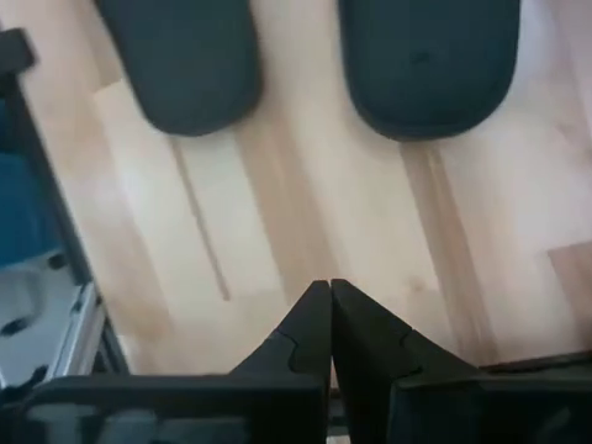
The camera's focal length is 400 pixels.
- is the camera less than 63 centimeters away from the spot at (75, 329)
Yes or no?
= Yes.
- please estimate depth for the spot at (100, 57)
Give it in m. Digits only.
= 0.258
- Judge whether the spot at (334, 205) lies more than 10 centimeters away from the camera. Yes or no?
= Yes.
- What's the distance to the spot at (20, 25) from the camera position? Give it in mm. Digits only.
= 270
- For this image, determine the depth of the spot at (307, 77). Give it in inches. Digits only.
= 8.8
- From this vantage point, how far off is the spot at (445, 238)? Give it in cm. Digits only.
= 22.1
